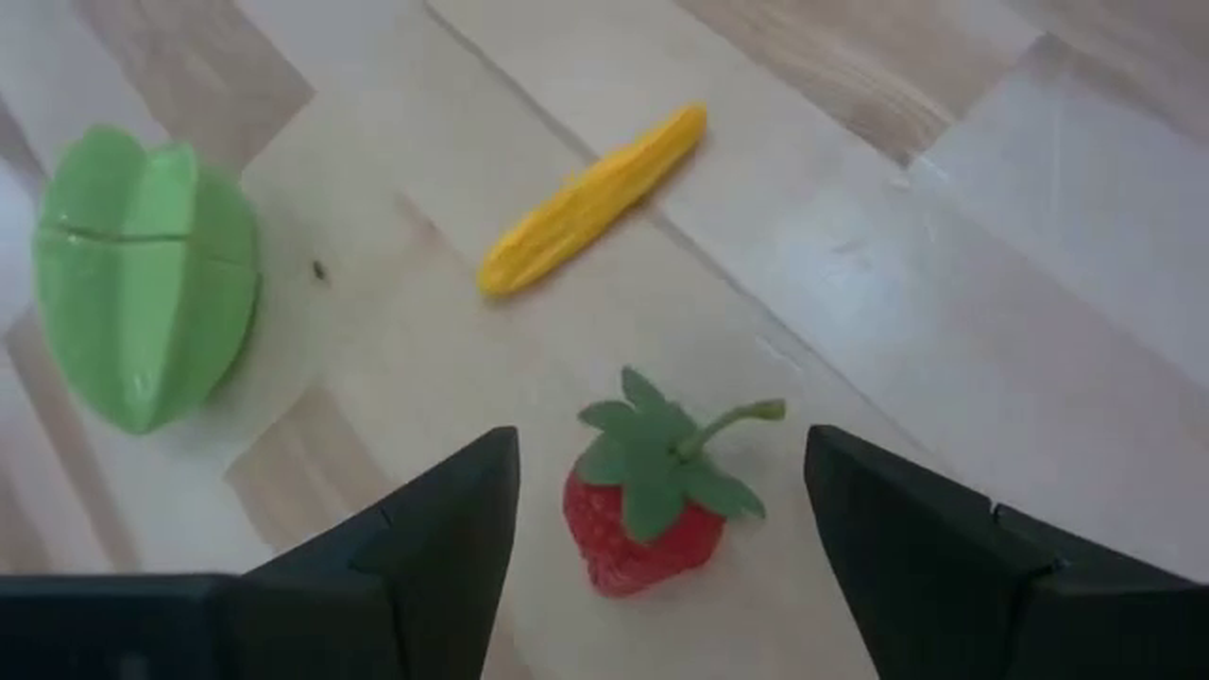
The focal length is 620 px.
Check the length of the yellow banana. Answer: ~7.0 centimeters.
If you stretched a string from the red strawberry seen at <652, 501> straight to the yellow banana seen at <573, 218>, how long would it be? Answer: ~7.3 centimeters.
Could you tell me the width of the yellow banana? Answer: ~1.4 centimeters.
